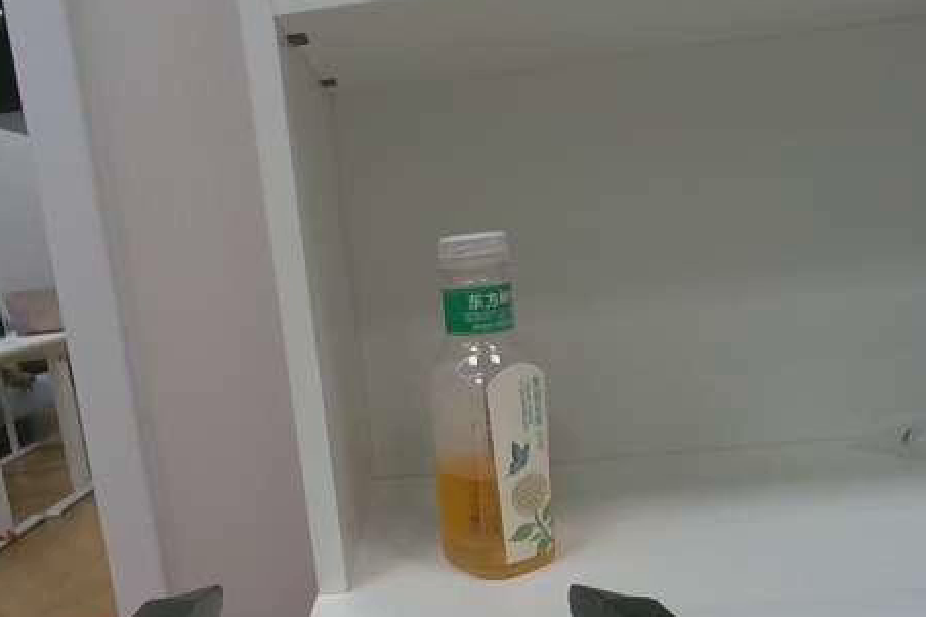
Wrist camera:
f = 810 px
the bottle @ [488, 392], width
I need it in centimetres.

Close to 6.7 cm.

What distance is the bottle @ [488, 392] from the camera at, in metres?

The camera is 0.457 m from the bottle @ [488, 392].

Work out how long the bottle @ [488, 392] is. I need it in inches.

It's about 7.9 in long.

